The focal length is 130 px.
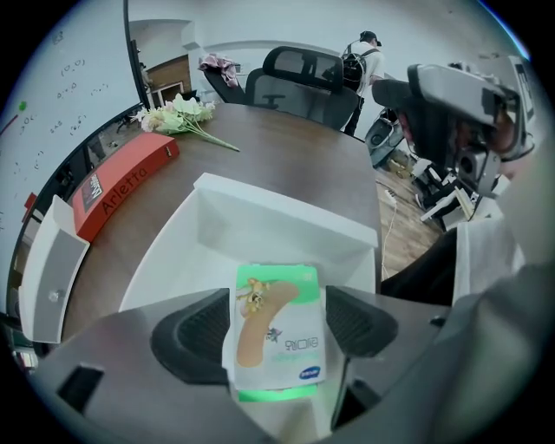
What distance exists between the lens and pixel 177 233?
0.089m

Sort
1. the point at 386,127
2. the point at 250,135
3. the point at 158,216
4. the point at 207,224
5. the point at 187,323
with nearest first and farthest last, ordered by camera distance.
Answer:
1. the point at 187,323
2. the point at 207,224
3. the point at 158,216
4. the point at 250,135
5. the point at 386,127

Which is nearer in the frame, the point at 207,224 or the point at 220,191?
the point at 220,191

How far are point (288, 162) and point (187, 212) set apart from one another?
201 mm

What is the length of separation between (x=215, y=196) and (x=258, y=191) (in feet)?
0.127

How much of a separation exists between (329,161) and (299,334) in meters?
0.303

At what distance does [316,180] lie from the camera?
225 millimetres

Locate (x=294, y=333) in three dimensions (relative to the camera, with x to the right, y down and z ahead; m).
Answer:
(0.012, 0.087, 0.085)

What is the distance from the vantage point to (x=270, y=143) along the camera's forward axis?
26.8cm

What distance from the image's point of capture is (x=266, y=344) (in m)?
0.078

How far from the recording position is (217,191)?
103mm

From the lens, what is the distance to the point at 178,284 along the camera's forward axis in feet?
0.322

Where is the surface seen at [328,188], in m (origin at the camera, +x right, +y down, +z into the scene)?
(0.086, -0.061, 0.219)

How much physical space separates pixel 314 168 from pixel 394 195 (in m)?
2.010

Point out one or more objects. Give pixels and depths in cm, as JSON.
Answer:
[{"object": "open white container", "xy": [285, 217], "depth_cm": 10.5}]

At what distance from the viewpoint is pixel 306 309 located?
96 millimetres

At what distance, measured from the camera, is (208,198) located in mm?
108
